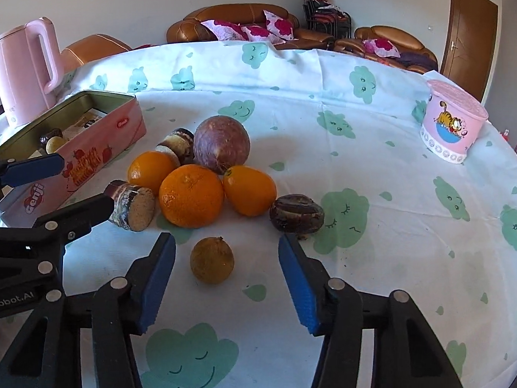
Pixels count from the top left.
To carry the dark brown fruit at (296, 212) over to the small brown fruit at (211, 259), should the arm head toward the left side of the frame?

Yes

Mirror the photo across its vertical centre line. From the dark brown fruit at (296, 212), which way is the small brown fruit at (211, 259) now, right or left?

Right

If you crop this photo from the bottom edge upward, is the round purple fruit at (222, 144) the last of the two to be cut away, compared with the small brown fruit at (211, 259)?

Yes

Sliding a ruler held flat across the picture from its bottom edge upward, which of the small brown fruit at (211, 259) or the round purple fruit at (222, 144) does the ruler reach first?

The small brown fruit

